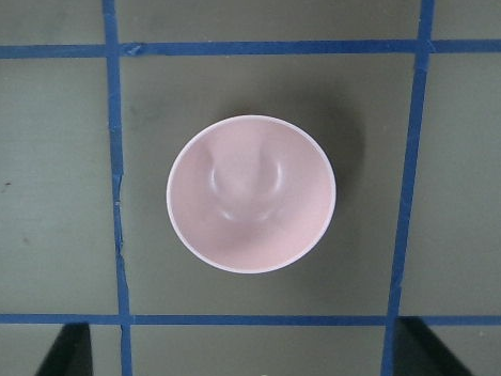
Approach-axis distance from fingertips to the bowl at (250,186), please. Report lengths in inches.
9.5 in.
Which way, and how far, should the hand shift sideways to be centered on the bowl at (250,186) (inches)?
Right 1.0 in.
